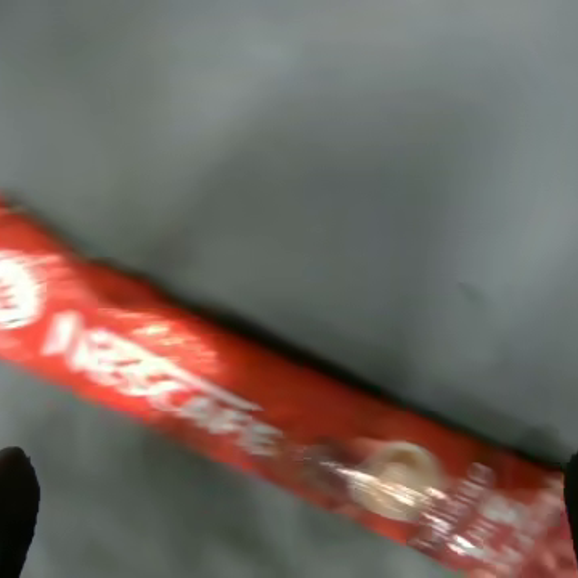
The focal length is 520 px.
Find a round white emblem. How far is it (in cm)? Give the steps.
Pixel: (7, 289)
Opposite edges: (2, 251), (2, 329)
Span in pixels = 329 - 251 = 78 px
Real span ≈ 1.6 cm
Depth = focal length × real span / span in pixels = 520 × 1.6 / 78 = 10.7 cm
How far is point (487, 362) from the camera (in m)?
0.109
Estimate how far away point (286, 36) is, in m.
0.091
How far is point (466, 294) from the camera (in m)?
0.104
